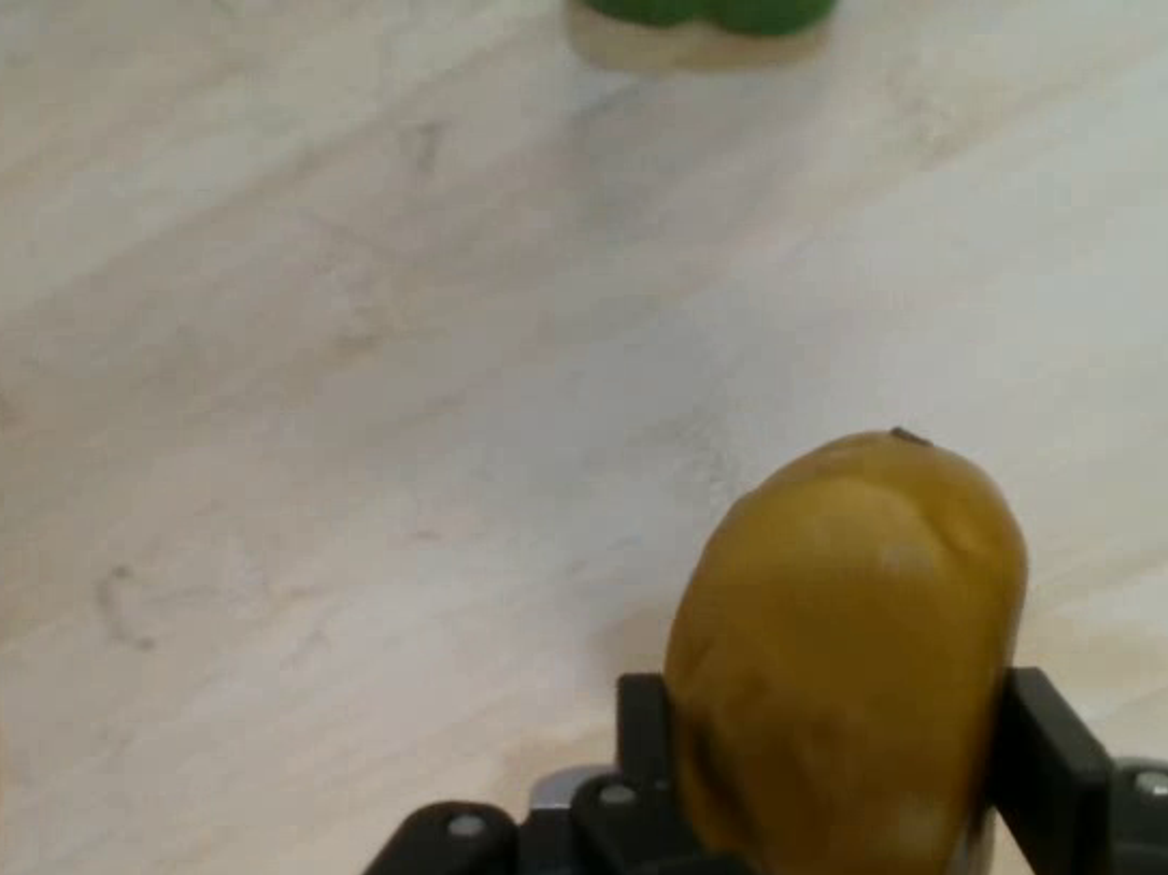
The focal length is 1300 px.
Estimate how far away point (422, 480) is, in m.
0.30
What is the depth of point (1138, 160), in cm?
27.4
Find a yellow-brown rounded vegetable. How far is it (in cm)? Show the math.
Pixel: (850, 613)
Edge pixels: (668, 660), (995, 704)
Apparent size = sqrt((995 - 668)**2 + (704 - 660)**2) = 330 px
True size ~ 4.2 cm
Depth = focal length * true size / apparent size = 1300 * 4.2 / 330 = 16.5 cm
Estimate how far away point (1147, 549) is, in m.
0.27
